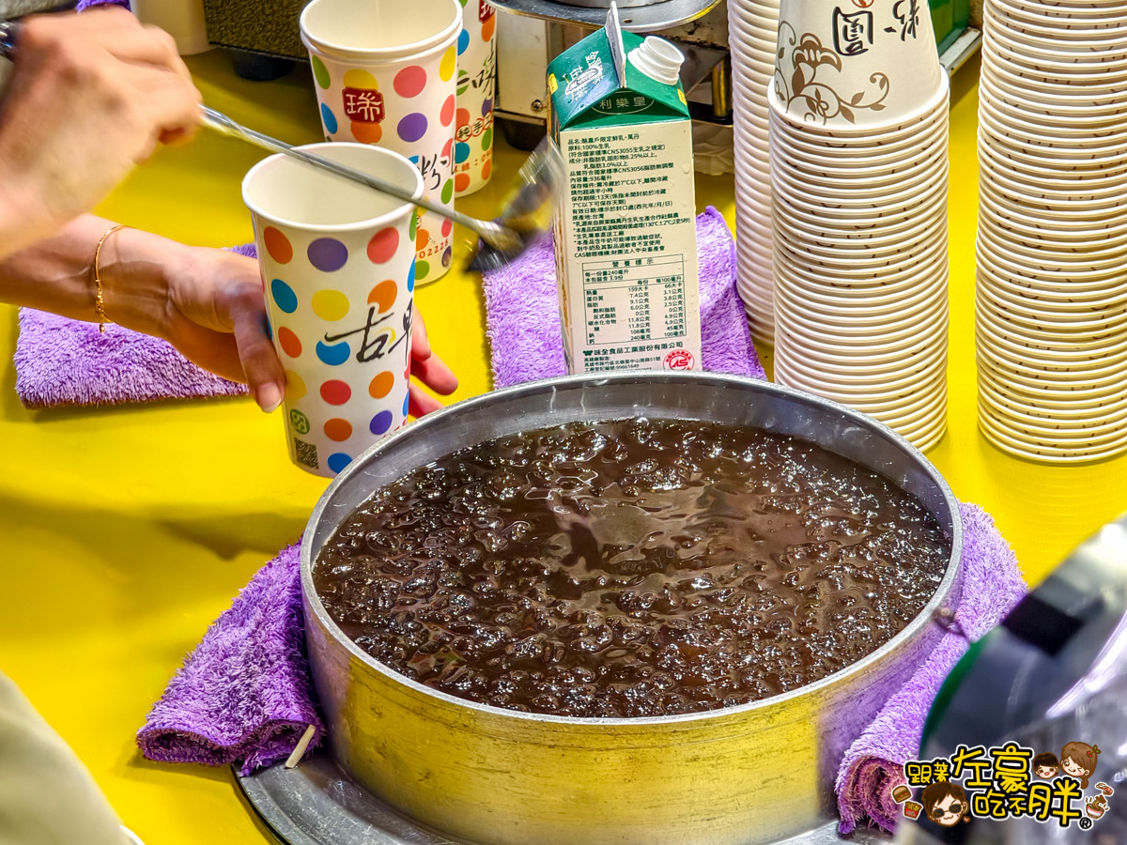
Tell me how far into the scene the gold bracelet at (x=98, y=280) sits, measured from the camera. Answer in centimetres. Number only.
116

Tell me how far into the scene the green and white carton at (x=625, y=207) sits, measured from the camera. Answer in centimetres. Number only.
113

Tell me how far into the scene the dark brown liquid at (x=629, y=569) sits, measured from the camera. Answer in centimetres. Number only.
99

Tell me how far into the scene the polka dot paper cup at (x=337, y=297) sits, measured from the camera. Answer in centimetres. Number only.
101

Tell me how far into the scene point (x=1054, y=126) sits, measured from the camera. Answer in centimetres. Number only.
105

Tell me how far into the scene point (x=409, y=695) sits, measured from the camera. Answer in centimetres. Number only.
89

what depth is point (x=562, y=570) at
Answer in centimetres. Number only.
99

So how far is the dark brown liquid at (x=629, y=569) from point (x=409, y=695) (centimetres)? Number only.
15

